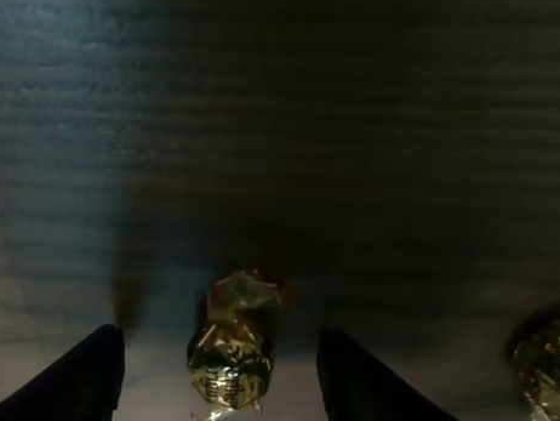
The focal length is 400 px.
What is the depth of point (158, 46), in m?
0.066
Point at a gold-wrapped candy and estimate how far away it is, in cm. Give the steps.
Position in the image: (232, 353)
Opposite edges: (194, 340), (271, 350)
Size in pixels = √((271 − 194)² + (350 − 340)²) = 78 px
Actual size ≈ 1.8 cm
Distance = focal length × actual size / size in pixels = 400 × 1.8 / 78 = 9.2 cm
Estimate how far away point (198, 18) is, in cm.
6.4
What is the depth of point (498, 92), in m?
0.069
